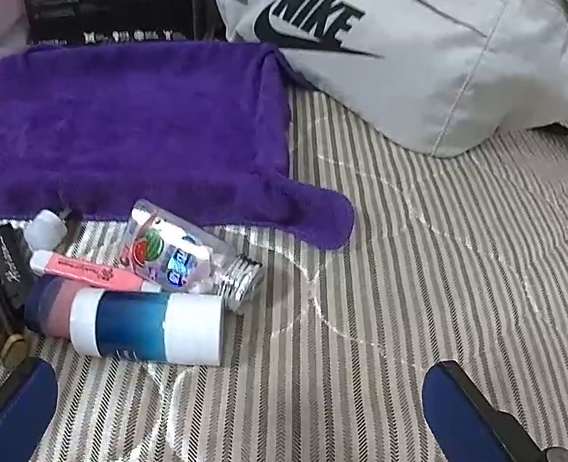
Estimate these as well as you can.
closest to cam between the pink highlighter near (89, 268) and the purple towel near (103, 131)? The pink highlighter
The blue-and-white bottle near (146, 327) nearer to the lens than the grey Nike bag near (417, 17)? Yes
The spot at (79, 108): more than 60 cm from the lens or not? No
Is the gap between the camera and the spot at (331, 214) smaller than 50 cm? Yes
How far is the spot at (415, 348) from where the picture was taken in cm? 23.1 cm
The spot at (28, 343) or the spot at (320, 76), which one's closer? The spot at (28, 343)
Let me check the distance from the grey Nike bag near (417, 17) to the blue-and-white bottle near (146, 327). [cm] 27.8 cm
